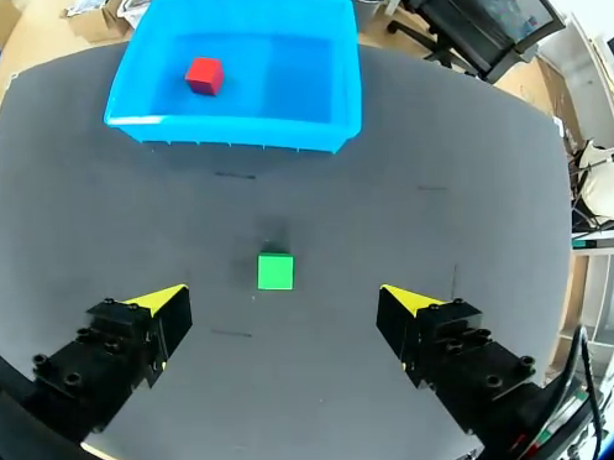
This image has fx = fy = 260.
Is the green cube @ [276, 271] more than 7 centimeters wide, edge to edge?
no
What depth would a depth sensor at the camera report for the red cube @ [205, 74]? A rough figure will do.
23 centimeters
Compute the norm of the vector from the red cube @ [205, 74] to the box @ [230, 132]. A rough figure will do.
8 centimeters
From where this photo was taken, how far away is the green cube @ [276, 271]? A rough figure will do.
21 centimeters
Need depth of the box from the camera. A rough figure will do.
21 centimeters
